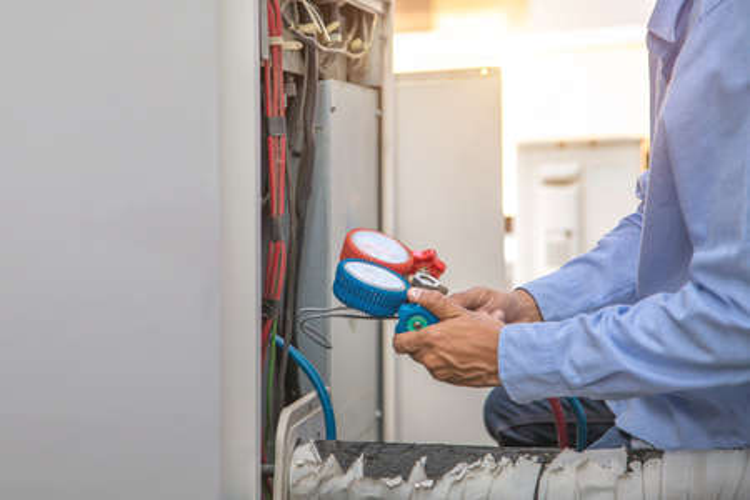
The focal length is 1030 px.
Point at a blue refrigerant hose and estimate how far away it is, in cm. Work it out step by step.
Position in the image: (317, 389)
Edge pixels: (277, 335), (335, 437)
Apparent size = sqrt((335 - 277)^2 + (437 - 335)^2) = 117 px
Physical size ≈ 18.3 cm
Distance from the camera = focal length * physical size / apparent size = 1030 * 18.3 / 117 = 161.1 cm
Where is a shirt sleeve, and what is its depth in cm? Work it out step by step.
Position in the image: (595, 272)
Edge pixels: (545, 319), (647, 182)
Apparent size = sqrt((647 - 545)^2 + (319 - 182)^2) = 171 px
Physical size ≈ 27.7 cm
Distance from the camera = focal length * physical size / apparent size = 1030 * 27.7 / 171 = 166.8 cm
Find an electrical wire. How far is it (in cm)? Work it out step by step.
Position in the image: (299, 217)
Edge pixels: (275, 414), (312, 47)
Apparent size = sqrt((312 - 275)^2 + (414 - 47)^2) = 369 px
Physical size ≈ 63.1 cm
Distance from the camera = focal length * physical size / apparent size = 1030 * 63.1 / 369 = 176.1 cm
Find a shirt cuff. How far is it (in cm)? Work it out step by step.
Position in the image: (530, 362)
Edge pixels: (522, 324), (539, 399)
Apparent size = sqrt((539 - 522)^2 + (399 - 324)^2) = 77 px
Physical size ≈ 9.7 cm
Distance from the camera = focal length * physical size / apparent size = 1030 * 9.7 / 77 = 129.8 cm
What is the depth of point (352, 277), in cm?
140.6
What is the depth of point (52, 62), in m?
1.299
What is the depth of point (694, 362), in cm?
124.3
